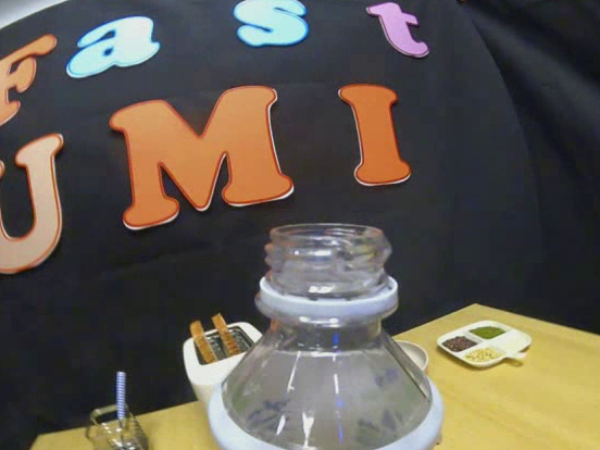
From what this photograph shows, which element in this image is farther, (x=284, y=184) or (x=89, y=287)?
(x=284, y=184)

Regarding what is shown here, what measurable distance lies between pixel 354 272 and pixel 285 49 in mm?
892

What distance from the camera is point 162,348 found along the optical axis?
624 mm

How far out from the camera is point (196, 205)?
2.232 ft

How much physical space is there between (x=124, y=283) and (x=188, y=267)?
0.433ft

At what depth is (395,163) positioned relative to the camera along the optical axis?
851 millimetres

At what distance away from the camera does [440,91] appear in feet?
3.10

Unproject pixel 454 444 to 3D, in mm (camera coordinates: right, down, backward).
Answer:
(183, 284, -310)

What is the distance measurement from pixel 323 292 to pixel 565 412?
0.47m

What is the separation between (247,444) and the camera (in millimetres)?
66

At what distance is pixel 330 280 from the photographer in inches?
3.00

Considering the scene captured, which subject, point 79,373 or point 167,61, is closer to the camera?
point 79,373

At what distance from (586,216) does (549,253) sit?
20.9 cm

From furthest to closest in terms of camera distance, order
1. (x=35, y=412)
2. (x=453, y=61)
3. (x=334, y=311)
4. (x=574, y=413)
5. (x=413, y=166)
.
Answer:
(x=453, y=61)
(x=413, y=166)
(x=35, y=412)
(x=574, y=413)
(x=334, y=311)

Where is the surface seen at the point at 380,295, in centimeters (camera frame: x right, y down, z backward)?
(1.8, 1.8, -7.8)

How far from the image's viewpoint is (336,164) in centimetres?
79.3

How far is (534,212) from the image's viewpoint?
1.03 m

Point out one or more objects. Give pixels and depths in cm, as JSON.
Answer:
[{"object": "tabletop", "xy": [598, 420], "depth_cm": 25.7}, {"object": "uncapped bottle", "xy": [326, 441], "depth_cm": 6.3}]
